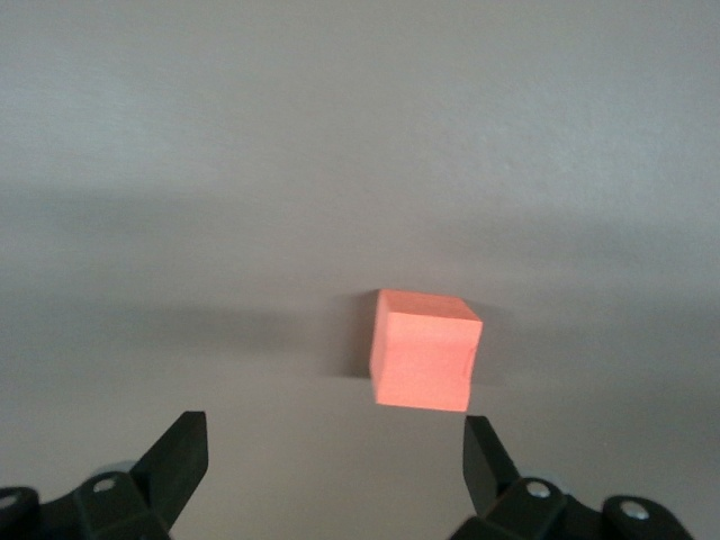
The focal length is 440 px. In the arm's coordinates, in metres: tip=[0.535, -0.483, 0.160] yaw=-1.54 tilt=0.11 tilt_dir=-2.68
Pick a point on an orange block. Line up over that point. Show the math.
Orange block: pixel (425, 340)
Spot straight below the gripper: (339, 318)
Offset right in the picture ≈ 0.053 m
Offset up in the picture ≈ 0.001 m
Picture right, in the arm's axes = (cos(yaw), sin(yaw)) = (cos(-1.54), sin(-1.54)) = (0.031, -1.000)
Picture up, in the arm's axes = (-sin(yaw), cos(yaw)) = (1.000, 0.031)
Move = offset right * picture right + offset up * picture up = 0.053 * (0.031, -1.000) + 0.001 * (1.000, 0.031) = (0.003, -0.053) m
Target = tip + move = (0.535, -0.483) + (0.003, -0.053) = (0.538, -0.536) m
Distance to move = sqrt(0.003^2 + (-0.053)^2) = 0.053 m
Lined up to begin with (within 0.02 m)? 0.053 >= 0.02, so no
